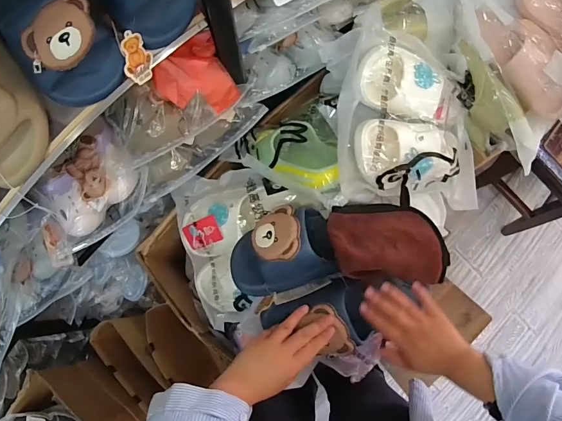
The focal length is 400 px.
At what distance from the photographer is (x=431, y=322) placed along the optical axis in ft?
1.515

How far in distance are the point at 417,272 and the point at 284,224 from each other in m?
0.193

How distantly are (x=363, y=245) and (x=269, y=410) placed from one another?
463 millimetres

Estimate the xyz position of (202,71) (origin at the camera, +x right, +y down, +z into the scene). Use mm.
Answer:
(-115, -194, 529)

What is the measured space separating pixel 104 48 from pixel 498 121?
63.4 centimetres

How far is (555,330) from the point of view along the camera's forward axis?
49.04 inches

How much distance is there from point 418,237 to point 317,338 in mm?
195

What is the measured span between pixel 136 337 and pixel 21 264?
453 millimetres

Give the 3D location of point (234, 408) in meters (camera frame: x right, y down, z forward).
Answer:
(-0.059, 0.221, 0.403)

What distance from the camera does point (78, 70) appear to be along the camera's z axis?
0.386 meters

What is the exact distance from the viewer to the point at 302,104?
29.41 inches

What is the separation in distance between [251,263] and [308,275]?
0.087 metres

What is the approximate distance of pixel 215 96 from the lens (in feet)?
1.824

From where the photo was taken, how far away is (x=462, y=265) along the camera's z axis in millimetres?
1293

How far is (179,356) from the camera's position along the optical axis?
40.47 inches

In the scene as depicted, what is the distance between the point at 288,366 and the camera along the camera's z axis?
46.6 cm

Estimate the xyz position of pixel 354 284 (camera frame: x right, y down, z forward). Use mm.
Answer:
(98, 101, 521)

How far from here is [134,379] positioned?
92.6 cm
